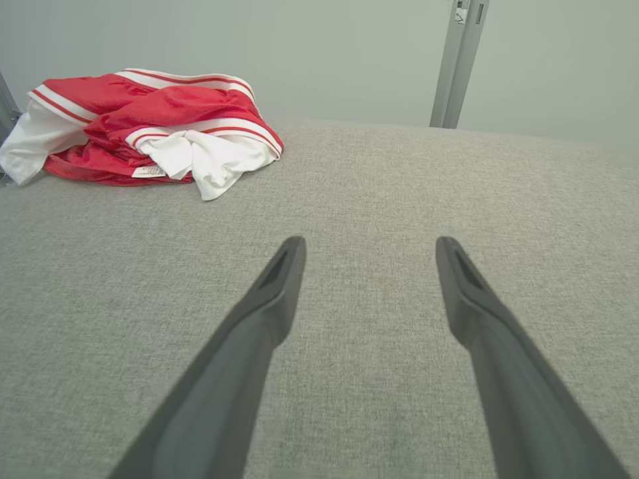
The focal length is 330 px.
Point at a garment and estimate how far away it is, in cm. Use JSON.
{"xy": [134, 127], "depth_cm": 29.3}
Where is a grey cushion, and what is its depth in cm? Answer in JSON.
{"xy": [622, 243], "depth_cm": 25.8}
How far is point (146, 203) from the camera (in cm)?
26.3
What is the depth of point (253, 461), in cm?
14.3
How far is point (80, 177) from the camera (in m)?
0.282
